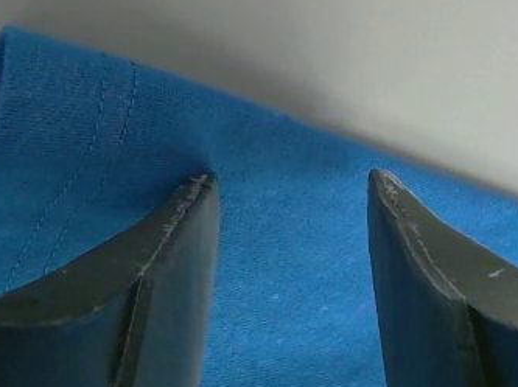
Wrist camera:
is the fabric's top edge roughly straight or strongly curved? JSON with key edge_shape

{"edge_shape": "roughly straight"}

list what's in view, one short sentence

A blue cloth on a pale surface, with two dark gripper fingers at the bottom corners.

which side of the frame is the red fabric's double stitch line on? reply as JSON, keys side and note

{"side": "left", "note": "the fabric is blue, not red"}

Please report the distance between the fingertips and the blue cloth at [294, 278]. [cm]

3.8 cm.

